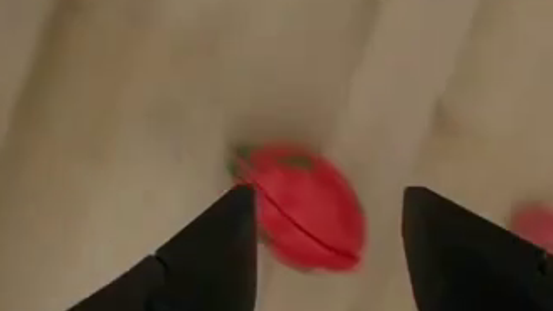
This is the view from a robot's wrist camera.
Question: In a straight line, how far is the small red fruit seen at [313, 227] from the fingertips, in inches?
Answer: 4.5 inches

